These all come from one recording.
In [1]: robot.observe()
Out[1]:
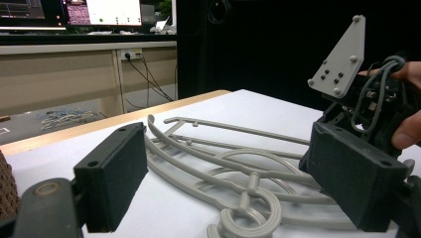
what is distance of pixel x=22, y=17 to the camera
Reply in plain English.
Along the camera's viewing axis, pixel x=22, y=17 is 1.59 m out.
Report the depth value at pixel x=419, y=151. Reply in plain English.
Looking through the camera, pixel x=419, y=151 is about 0.41 m away.
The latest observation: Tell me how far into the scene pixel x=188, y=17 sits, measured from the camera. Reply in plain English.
Relative to the camera, pixel x=188, y=17 sits at a depth of 1.44 m.
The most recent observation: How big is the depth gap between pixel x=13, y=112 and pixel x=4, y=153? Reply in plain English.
Compared with pixel x=4, y=153, pixel x=13, y=112 is farther from the lens by 0.94 m.
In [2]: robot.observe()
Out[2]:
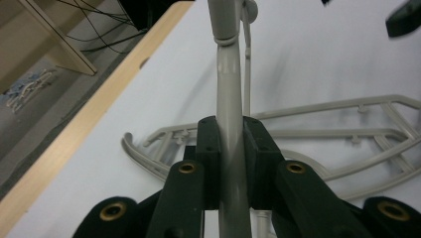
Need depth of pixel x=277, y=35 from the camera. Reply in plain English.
From the viewpoint of this photo, pixel x=277, y=35 is 0.40 m away.
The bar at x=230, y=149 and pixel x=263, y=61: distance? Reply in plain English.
The 3D distance between the bar at x=230, y=149 and pixel x=263, y=61 comes to 0.32 m.
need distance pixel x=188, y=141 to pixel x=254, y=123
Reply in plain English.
The segment joining pixel x=188, y=141 and pixel x=254, y=123 has a length of 0.23 m.
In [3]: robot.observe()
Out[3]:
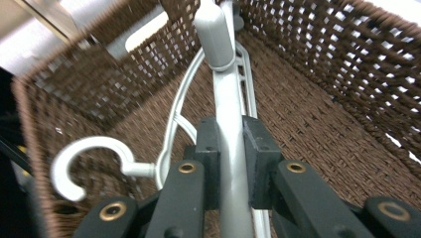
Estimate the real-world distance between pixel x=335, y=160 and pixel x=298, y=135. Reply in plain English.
The straight-line distance between pixel x=335, y=160 and pixel x=298, y=135 is 0.04 m.
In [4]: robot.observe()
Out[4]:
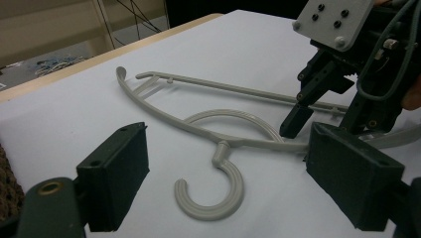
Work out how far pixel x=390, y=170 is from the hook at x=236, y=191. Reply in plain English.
Taking depth into account, pixel x=390, y=170 and the hook at x=236, y=191 are 0.15 m apart.
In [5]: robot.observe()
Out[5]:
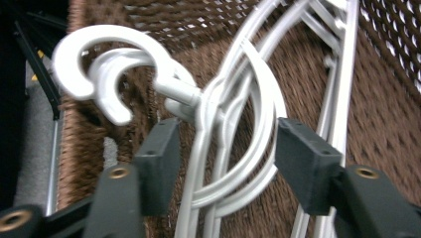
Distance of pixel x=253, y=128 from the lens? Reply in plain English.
From where the picture was taken, pixel x=253, y=128 is about 0.21 m away.
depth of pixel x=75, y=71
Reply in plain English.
Judging by eye, pixel x=75, y=71 is 0.11 m from the camera.
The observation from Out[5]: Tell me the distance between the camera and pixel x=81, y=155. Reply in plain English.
Pixel x=81, y=155 has a depth from the camera of 0.10 m.
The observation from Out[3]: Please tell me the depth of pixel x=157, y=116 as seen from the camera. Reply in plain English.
The distance between the lens and pixel x=157, y=116 is 0.29 m.
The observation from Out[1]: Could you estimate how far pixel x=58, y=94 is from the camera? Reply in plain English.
Pixel x=58, y=94 lies at roughly 1.46 m from the camera.
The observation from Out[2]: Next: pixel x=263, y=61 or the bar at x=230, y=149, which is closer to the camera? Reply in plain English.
Checking pixel x=263, y=61 against the bar at x=230, y=149, the one with less depth is the bar at x=230, y=149.
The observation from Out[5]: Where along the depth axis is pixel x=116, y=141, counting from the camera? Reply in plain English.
The estimated depth of pixel x=116, y=141 from the camera is 0.14 m.
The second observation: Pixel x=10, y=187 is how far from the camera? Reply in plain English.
From the lens, pixel x=10, y=187 is about 1.28 m away.
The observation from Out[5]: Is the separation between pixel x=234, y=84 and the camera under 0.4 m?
Yes
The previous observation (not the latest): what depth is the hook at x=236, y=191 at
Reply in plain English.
Looking through the camera, the hook at x=236, y=191 is about 0.20 m away.
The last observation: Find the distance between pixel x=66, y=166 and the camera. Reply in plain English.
The camera sees pixel x=66, y=166 at a depth of 0.10 m.
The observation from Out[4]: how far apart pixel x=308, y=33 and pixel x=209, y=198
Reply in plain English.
In the real scene, pixel x=308, y=33 and pixel x=209, y=198 are separated by 0.17 m, point to point.
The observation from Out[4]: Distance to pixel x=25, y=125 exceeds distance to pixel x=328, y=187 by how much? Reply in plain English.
Pixel x=25, y=125 sits deeper in the scene than pixel x=328, y=187, by 0.21 m.
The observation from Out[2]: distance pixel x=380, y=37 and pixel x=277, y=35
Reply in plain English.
The straight-line distance between pixel x=380, y=37 and pixel x=277, y=35 is 0.16 m.
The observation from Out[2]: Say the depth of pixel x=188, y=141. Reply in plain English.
The camera sees pixel x=188, y=141 at a depth of 0.33 m.
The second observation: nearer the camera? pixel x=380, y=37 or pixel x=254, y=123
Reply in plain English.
Weighing pixel x=380, y=37 against pixel x=254, y=123 for camera distance, the nearer is pixel x=254, y=123.
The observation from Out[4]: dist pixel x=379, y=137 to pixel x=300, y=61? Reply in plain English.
Between pixel x=379, y=137 and pixel x=300, y=61, the distance is 0.20 m.
